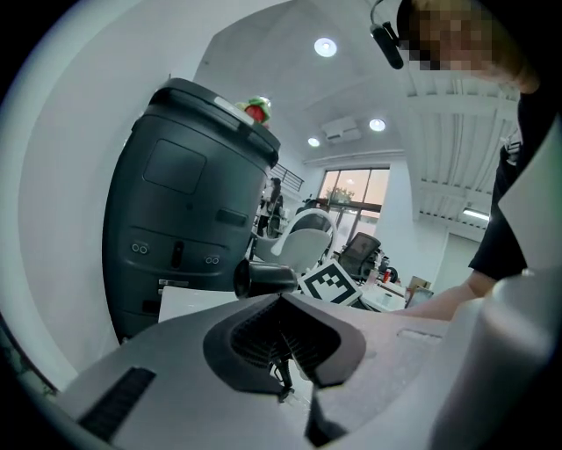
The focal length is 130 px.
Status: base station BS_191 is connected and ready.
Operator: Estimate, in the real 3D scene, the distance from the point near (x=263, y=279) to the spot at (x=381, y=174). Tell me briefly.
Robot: About 6.12 meters, straight-line.
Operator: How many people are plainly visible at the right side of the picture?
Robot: One person.
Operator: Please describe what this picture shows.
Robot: A wide-angle view from a gripper shows a white room with a large dark case-like object, a card with a black-and-white pattern, office furniture in the background, and a person at the right.
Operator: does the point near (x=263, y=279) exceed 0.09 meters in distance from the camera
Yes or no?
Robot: Yes
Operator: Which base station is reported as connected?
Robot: The connected base station is BS_191.
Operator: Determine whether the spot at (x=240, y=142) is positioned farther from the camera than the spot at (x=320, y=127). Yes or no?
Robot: No
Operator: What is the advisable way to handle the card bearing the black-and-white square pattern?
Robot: Hold it by its edges.
